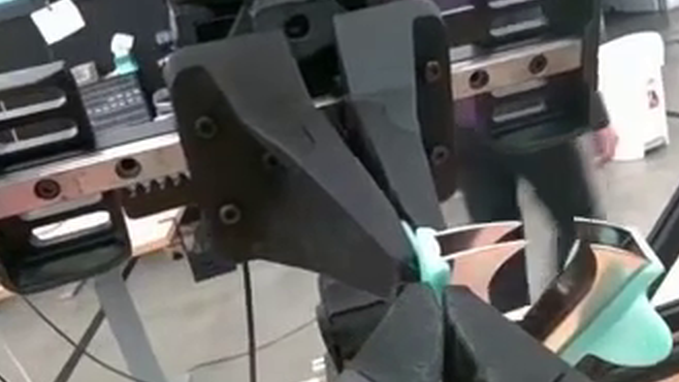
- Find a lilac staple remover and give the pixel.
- Not visible.
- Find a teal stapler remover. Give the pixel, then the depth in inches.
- (599, 298), 5 inches
